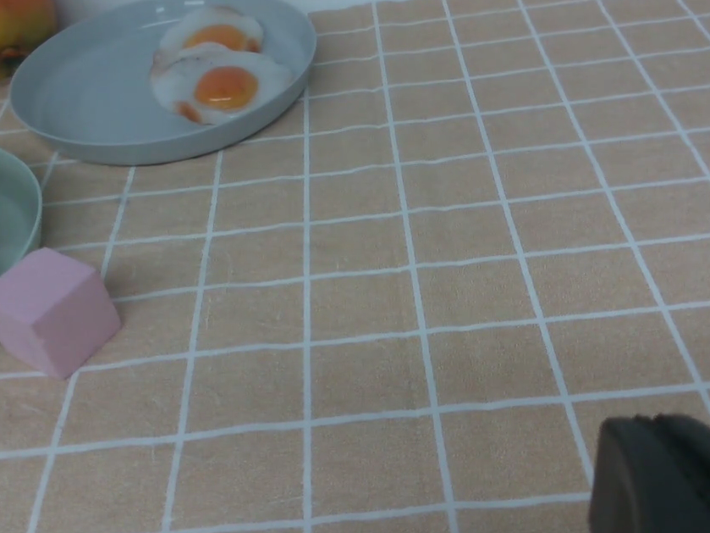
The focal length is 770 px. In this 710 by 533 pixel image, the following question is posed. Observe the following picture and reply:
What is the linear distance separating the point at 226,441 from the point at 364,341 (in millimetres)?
69

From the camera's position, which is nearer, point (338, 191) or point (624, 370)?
point (624, 370)

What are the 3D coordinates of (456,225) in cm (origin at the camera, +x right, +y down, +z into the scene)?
(4.7, -1.9, 35.8)

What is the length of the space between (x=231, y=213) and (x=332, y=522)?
0.590ft

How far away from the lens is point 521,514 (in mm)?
247

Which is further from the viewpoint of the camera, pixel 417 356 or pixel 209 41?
pixel 209 41

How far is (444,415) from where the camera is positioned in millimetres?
278

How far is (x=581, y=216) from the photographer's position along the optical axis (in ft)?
1.162

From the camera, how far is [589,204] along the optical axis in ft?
1.177

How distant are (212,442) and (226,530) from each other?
0.121 feet

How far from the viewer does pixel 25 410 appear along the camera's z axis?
0.985 feet

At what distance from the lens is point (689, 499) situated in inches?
3.10

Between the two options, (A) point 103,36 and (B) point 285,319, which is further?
(A) point 103,36

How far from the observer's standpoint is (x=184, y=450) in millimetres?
279

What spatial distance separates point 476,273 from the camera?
0.333 meters

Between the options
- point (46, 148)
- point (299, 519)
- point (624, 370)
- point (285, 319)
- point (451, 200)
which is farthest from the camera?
point (46, 148)

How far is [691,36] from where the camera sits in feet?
1.518

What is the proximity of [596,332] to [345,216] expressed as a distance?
0.131 metres

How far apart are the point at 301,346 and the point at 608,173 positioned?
17.5 cm

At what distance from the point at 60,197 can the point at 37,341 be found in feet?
0.442

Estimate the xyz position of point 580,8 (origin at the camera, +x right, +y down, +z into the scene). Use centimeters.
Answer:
(14.5, -16.5, 50.4)

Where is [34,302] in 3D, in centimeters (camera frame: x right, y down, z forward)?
(-12.4, 1.4, 29.6)

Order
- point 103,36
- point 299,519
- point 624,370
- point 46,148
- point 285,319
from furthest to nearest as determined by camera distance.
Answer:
point 103,36
point 46,148
point 285,319
point 624,370
point 299,519
